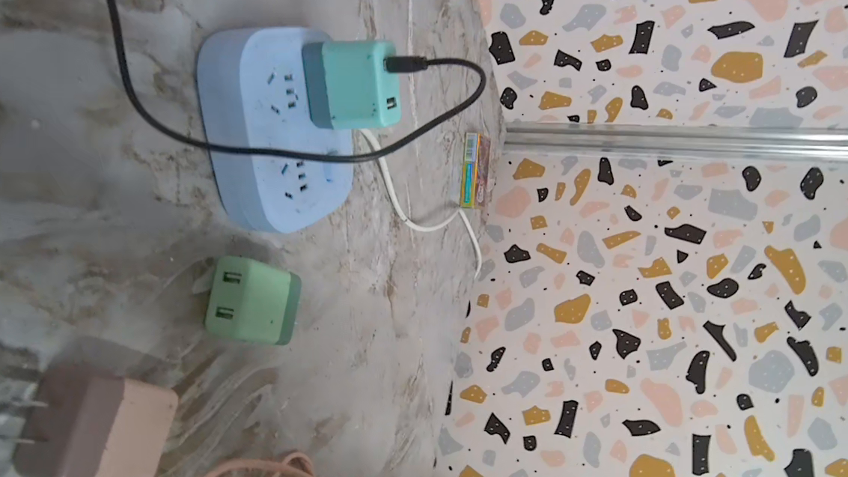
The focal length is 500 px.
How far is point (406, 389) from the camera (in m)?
0.558
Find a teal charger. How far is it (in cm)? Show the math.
Position in the image: (355, 90)
Edges: (306, 86), (398, 82)
Size in pixels = sqrt((398 - 306)**2 + (86 - 82)**2) = 92 px
Actual size ~ 5.0 cm
Distance = focal length * actual size / size in pixels = 500 * 5.0 / 92 = 27.2 cm
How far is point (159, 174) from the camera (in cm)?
23.3
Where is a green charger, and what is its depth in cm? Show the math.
Position in the image: (255, 293)
Edges: (211, 293), (296, 310)
Size in pixels = sqrt((296 - 211)**2 + (310 - 293)**2) = 87 px
Actual size ~ 4.7 cm
Distance = focal length * actual size / size in pixels = 500 * 4.7 / 87 = 27.0 cm
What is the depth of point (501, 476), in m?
0.742
